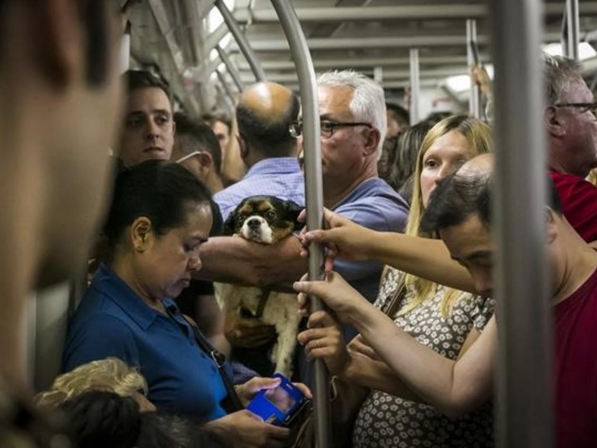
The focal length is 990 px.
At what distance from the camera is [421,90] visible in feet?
34.1

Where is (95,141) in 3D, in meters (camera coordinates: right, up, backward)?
(-0.13, 0.05, -0.63)

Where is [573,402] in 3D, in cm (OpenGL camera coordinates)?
(45, -29, -162)

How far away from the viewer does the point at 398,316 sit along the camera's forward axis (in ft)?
7.13

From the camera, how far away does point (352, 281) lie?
2.42m

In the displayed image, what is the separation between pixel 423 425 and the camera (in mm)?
2030

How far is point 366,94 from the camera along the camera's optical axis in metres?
2.54

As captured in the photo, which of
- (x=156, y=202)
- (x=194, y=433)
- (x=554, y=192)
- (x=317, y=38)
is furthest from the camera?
(x=317, y=38)

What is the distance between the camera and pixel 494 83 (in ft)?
2.68

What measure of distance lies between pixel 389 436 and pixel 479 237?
1.82 ft

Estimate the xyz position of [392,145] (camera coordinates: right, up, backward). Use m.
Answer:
(0.40, 0.33, -4.18)

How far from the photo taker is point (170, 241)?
206 centimetres

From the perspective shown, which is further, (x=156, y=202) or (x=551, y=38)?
(x=551, y=38)

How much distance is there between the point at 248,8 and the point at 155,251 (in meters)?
2.43

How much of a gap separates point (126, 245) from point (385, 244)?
535 millimetres

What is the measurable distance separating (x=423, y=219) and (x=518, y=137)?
1.10 m

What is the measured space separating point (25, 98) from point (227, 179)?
4.17 metres

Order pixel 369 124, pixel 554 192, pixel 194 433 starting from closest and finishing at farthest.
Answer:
pixel 194 433
pixel 554 192
pixel 369 124

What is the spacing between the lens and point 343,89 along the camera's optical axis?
2518mm

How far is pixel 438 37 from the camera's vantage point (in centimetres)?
599

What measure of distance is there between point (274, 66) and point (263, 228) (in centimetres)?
588

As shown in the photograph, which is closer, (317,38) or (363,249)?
(363,249)

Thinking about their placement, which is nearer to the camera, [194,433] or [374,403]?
[194,433]
